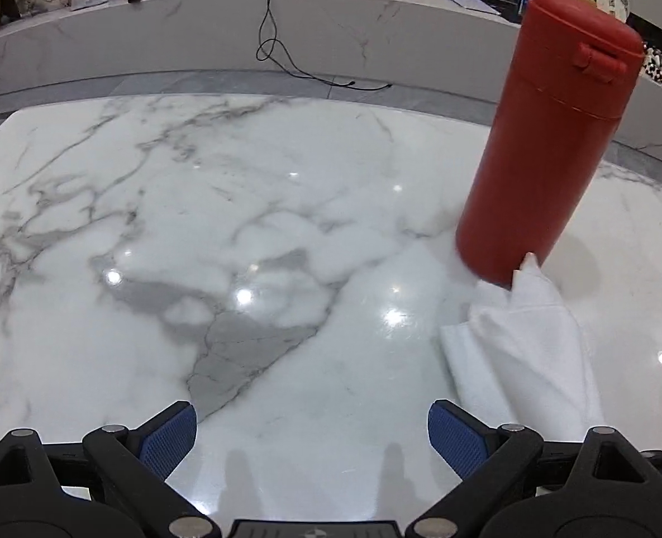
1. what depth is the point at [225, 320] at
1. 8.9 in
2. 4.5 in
1. 8.9 in
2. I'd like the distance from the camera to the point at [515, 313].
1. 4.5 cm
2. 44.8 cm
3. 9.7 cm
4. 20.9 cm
4. 20.9 cm
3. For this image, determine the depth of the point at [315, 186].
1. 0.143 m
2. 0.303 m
2. 0.303 m
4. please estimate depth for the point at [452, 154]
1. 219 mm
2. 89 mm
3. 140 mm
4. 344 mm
4. 344 mm
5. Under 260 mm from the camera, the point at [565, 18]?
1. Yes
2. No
1. Yes
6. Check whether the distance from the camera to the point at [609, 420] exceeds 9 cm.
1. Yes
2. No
1. Yes
